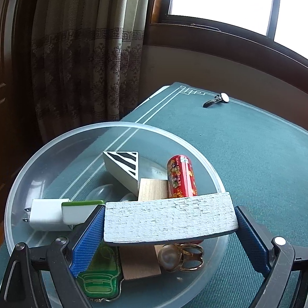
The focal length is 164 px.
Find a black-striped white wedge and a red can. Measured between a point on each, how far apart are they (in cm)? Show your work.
Black-striped white wedge: at (123, 167), depth ≈ 15.9 cm
Red can: at (181, 177), depth ≈ 15.4 cm
Gap in the image plane ≈ 5.8 cm
Depth gap = 15.9 - 15.4 = 0.5 cm
Distance = √(gap in the image plane² + depth gap²) = √(5.8² + 0.5²) = 5.8 cm
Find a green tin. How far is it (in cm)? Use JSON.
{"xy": [97, 278], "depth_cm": 8.5}
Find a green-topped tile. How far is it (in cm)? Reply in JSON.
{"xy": [78, 210], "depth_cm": 11.3}
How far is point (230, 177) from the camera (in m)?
0.213
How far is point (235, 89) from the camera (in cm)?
61.3
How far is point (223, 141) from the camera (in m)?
0.278
